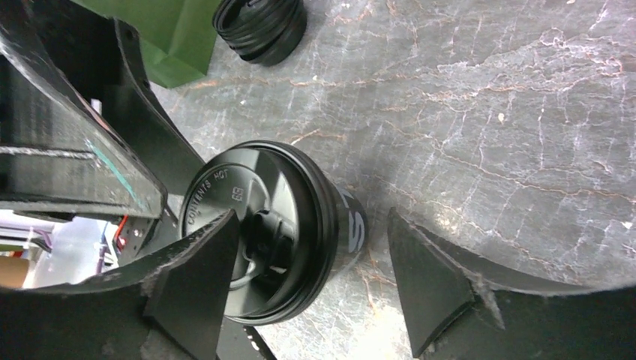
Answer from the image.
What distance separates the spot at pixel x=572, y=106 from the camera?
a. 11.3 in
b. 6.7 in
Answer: b
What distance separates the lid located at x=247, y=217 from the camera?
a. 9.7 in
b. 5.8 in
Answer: b
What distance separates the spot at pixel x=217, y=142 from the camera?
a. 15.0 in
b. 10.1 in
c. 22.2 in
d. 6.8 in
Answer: a
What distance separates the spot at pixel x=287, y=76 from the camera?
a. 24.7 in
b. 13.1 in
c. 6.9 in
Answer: b
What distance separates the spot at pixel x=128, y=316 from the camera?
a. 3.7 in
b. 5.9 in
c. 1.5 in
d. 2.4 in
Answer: d
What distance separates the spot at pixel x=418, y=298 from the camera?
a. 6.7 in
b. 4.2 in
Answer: b
